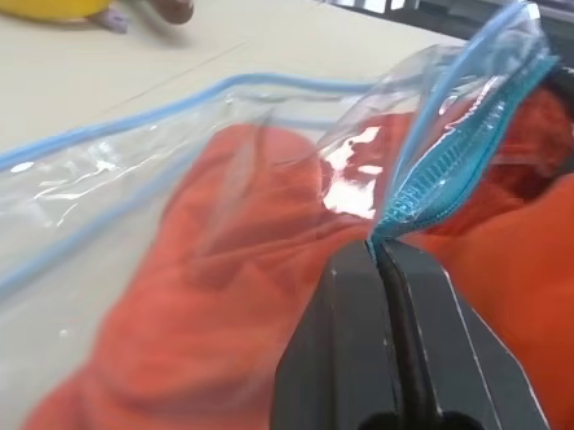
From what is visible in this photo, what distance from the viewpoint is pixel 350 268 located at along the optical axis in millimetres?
79

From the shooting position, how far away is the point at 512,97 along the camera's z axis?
0.125 metres

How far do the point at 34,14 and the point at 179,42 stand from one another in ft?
0.438

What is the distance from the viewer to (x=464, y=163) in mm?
107

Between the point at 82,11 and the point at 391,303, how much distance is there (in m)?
0.509

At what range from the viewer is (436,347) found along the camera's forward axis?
2.46 inches

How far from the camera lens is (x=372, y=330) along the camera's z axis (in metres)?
0.066

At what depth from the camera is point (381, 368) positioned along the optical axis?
0.061 metres

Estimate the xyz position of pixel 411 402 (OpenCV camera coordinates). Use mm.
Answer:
(15, 23, 61)

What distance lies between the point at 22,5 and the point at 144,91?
181 millimetres

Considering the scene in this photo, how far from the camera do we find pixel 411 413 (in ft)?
0.196

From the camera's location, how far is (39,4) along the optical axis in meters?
0.483

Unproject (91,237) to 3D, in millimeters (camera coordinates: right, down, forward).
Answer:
(-92, 11, 244)

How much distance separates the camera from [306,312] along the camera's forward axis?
76mm

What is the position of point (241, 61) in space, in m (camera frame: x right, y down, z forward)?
(-0.043, -0.147, 0.494)
